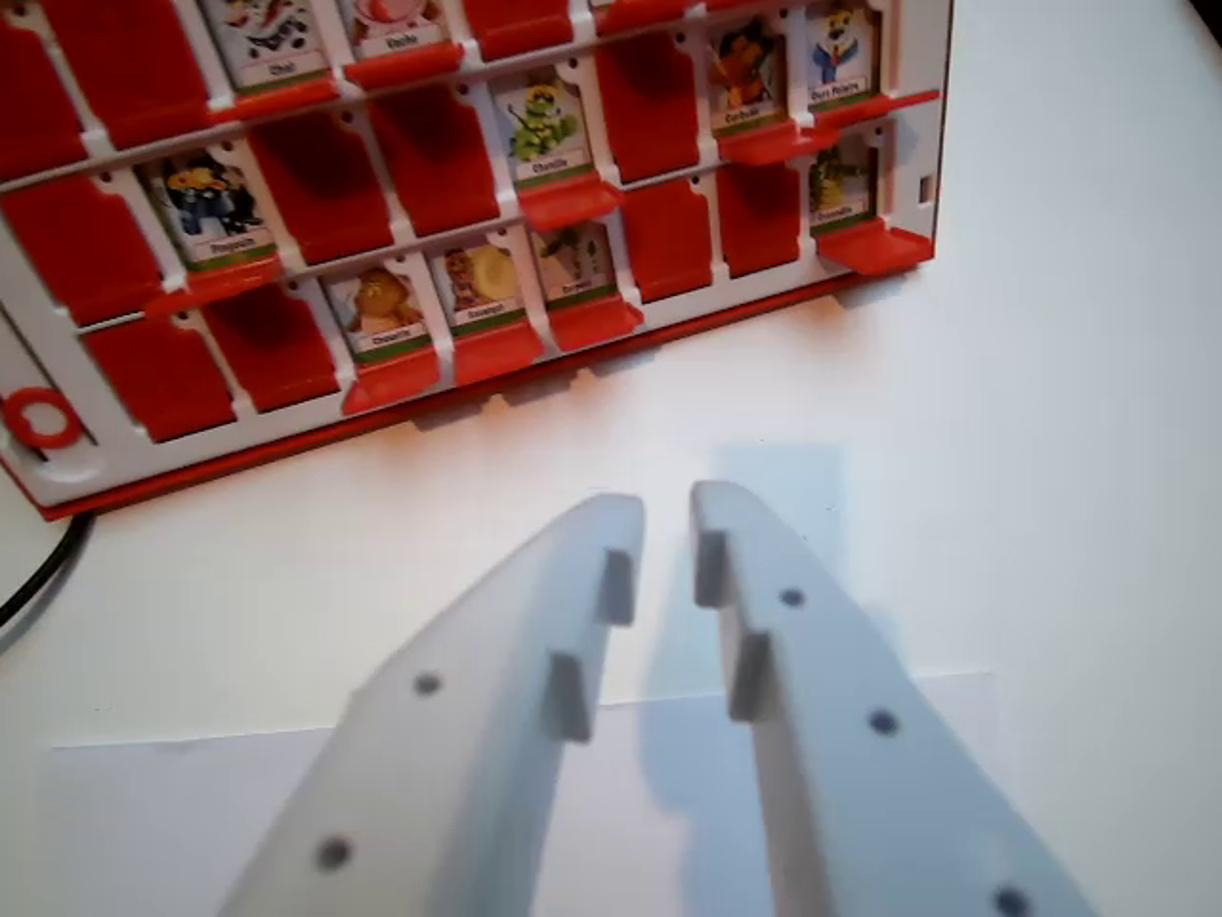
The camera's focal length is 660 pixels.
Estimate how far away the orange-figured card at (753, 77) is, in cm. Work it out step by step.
Actual size ≈ 2.5 cm
Endpoints: (709, 79), (787, 76)
Size in the image = √((787 − 709)² + (79 − 76)²) = 78 px
Depth = focal length × actual size ÷ size in the image = 660 × 2.5 ÷ 78 = 21.2 cm
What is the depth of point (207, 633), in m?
0.210
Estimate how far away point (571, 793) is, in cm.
20.2
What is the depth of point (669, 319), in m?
0.226
